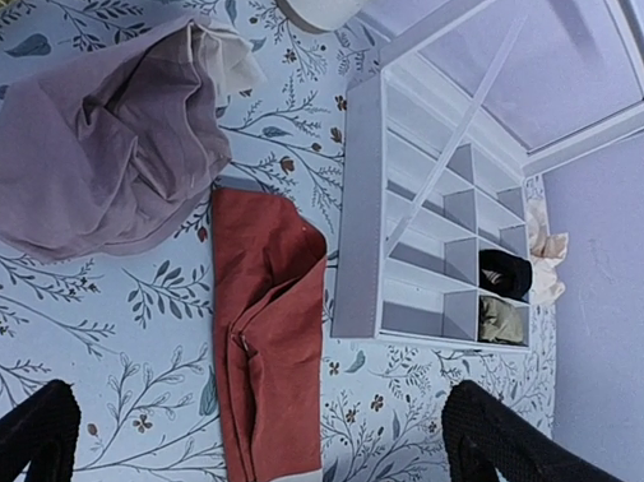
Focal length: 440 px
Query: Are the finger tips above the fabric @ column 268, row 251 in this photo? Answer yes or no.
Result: no
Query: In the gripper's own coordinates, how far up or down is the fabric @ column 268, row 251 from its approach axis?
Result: down by 8.6 centimeters
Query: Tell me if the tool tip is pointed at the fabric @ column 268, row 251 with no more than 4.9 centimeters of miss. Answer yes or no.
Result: no
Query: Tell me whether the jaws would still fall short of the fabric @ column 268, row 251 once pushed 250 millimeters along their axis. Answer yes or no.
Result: no
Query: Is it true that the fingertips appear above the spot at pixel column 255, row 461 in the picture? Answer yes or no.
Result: yes
